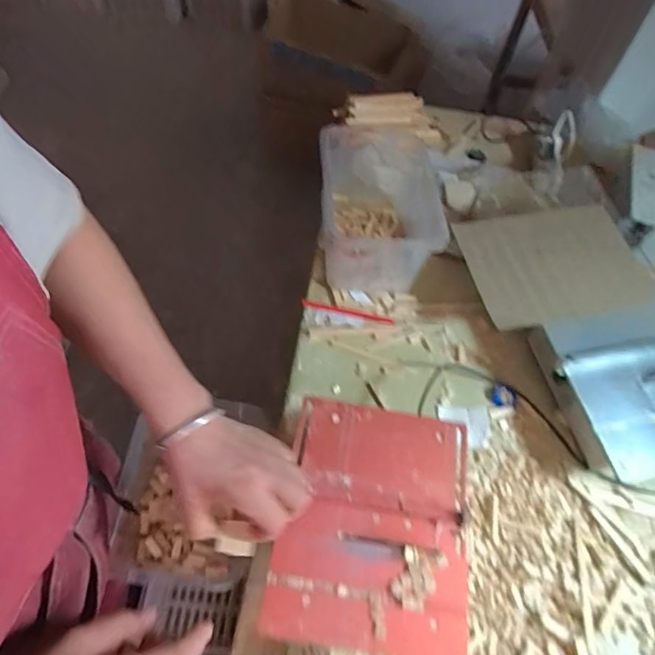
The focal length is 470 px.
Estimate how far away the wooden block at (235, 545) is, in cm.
44.0
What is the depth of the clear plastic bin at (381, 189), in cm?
82.1
